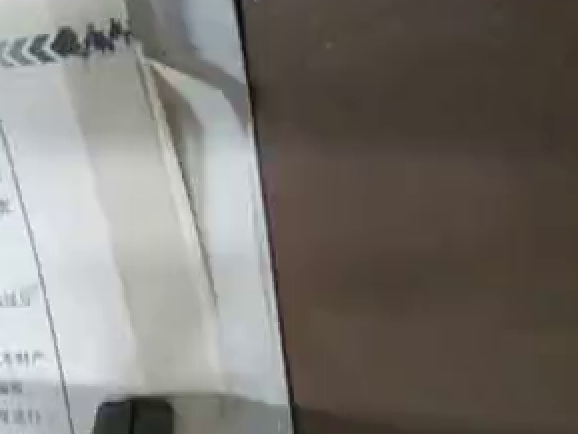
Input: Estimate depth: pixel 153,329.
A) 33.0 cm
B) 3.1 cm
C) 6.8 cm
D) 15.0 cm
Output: D) 15.0 cm
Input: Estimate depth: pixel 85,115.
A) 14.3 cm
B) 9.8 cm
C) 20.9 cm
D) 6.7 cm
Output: A) 14.3 cm
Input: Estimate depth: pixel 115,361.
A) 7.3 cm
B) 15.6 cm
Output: B) 15.6 cm
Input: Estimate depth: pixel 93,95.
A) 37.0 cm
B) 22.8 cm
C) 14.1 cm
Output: C) 14.1 cm
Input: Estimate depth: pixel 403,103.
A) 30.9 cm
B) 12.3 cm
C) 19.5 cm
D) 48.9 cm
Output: B) 12.3 cm
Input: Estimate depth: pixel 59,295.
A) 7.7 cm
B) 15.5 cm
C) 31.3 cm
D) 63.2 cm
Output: B) 15.5 cm
